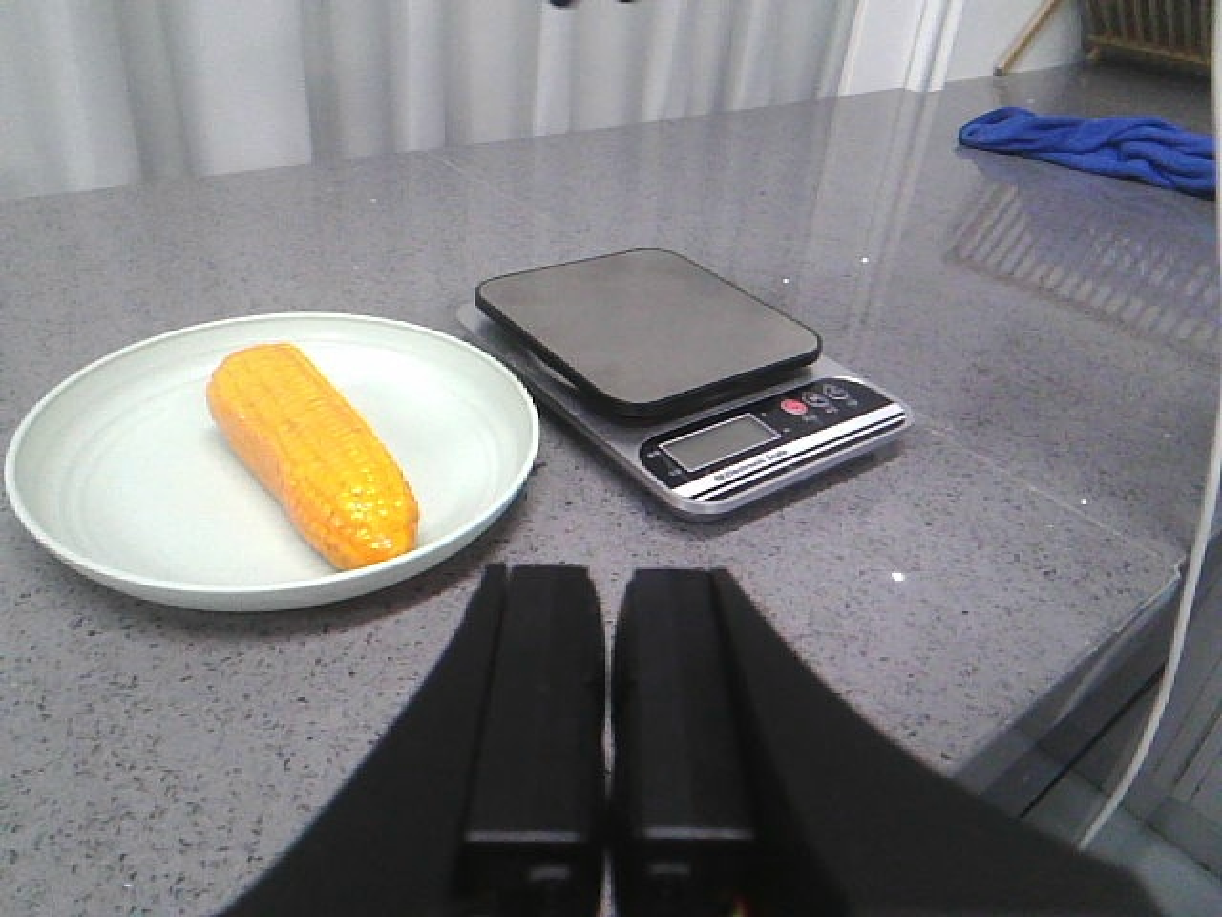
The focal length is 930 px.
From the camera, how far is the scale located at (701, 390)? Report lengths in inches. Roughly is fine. 17 in
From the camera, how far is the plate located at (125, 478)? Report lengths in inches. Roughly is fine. 15 in
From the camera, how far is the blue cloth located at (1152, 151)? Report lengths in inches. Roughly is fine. 36 in
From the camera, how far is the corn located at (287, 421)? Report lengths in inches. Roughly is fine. 14 in
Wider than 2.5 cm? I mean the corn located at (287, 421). yes
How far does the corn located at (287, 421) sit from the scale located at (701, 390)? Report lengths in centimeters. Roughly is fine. 18 cm
